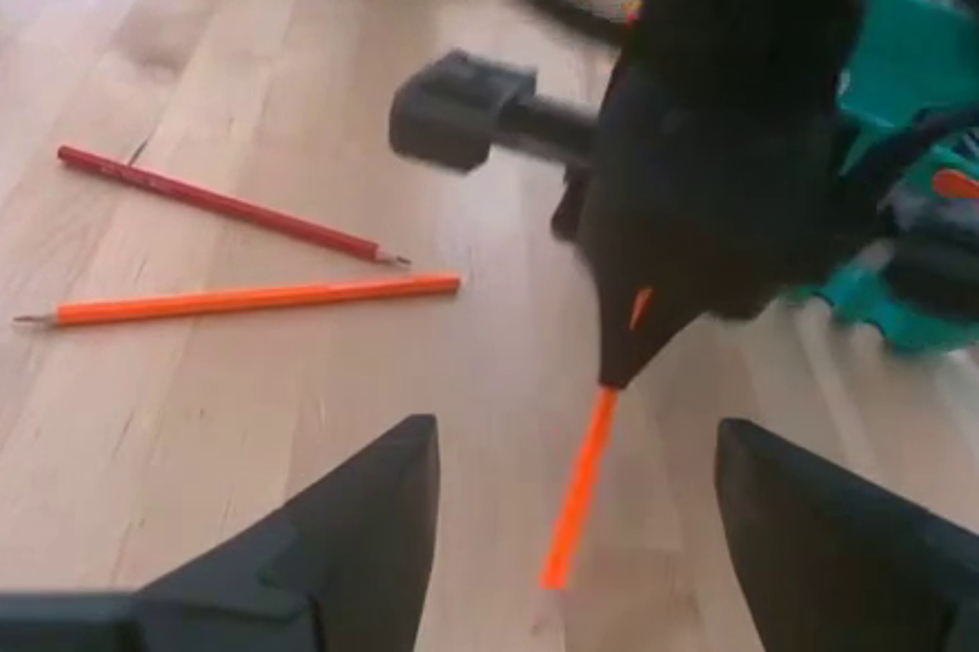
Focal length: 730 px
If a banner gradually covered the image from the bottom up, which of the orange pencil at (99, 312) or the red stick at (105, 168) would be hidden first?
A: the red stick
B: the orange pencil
B
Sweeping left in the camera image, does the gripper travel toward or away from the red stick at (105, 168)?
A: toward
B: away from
A
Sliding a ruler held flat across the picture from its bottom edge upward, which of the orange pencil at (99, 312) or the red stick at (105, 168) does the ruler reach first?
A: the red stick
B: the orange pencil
B
